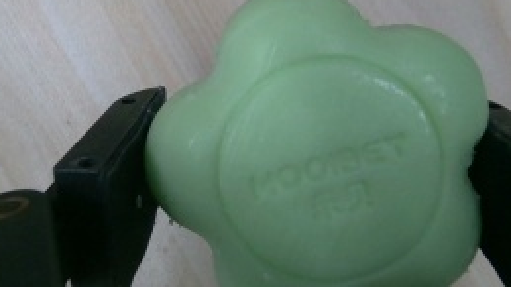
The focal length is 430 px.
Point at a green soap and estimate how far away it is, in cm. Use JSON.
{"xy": [309, 148], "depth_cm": 6.2}
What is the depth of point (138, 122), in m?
0.080
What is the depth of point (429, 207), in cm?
6.3
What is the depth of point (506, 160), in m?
0.071
